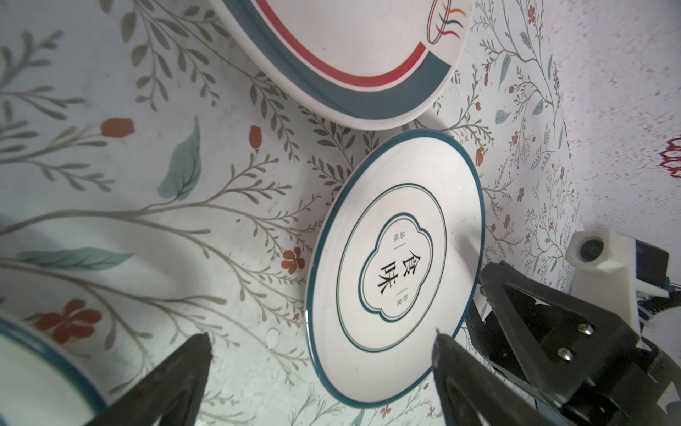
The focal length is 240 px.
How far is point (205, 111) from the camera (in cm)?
10.0
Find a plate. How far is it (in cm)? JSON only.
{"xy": [398, 255], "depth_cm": 17.3}
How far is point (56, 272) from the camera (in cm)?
8.3
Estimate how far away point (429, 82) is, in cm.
14.7
